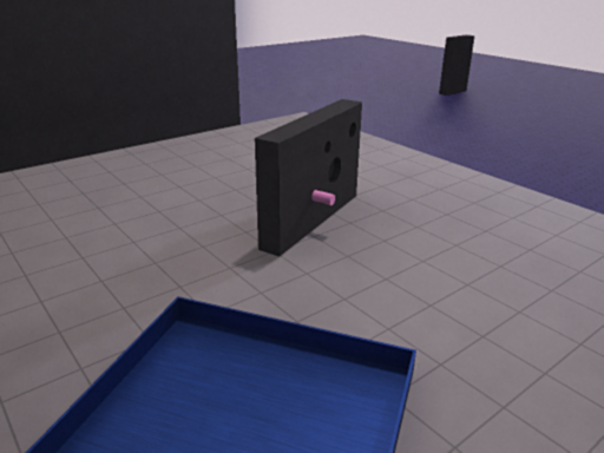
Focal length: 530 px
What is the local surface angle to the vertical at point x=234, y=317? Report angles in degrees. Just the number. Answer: 0
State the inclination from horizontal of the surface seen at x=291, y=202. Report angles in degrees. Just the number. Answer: 90
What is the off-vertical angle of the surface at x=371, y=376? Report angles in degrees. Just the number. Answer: 90
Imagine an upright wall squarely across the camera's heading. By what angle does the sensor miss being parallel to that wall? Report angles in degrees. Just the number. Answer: 27
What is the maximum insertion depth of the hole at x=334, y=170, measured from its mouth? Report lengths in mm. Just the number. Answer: 7
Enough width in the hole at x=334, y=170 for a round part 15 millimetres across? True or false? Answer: true
